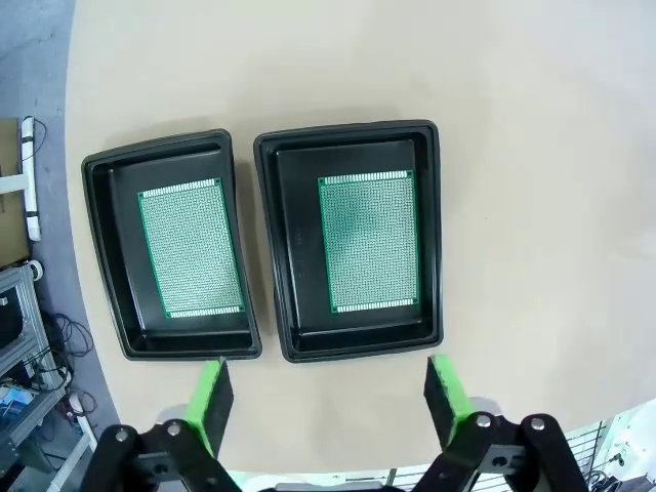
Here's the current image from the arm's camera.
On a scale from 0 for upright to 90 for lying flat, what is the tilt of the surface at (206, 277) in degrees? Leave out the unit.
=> 88
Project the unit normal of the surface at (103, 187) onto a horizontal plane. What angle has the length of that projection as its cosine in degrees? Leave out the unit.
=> 9
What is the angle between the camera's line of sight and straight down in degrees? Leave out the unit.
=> 14
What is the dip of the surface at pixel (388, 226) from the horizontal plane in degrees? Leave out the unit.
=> 3
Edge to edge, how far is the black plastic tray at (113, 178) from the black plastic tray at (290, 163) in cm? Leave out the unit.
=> 1.6
